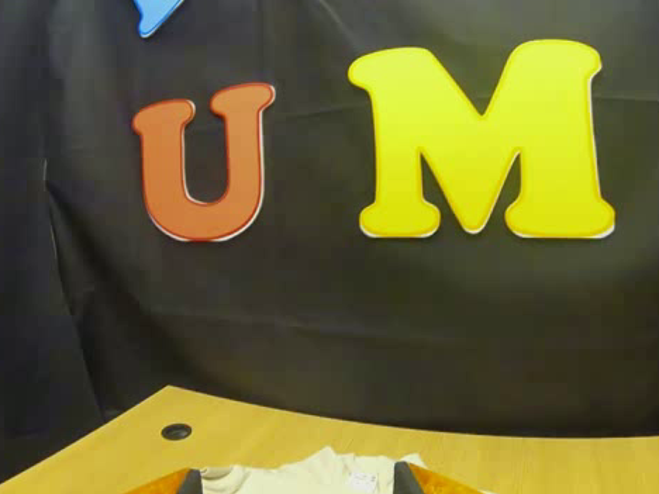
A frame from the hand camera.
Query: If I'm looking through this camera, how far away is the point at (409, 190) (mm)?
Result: Approximately 655mm.
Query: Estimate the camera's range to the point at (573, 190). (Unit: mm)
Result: 558mm from the camera.
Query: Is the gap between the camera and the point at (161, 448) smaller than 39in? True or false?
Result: True.
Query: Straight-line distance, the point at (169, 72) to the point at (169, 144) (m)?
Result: Just about 0.170m.
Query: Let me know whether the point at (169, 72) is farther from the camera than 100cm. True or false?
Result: False.
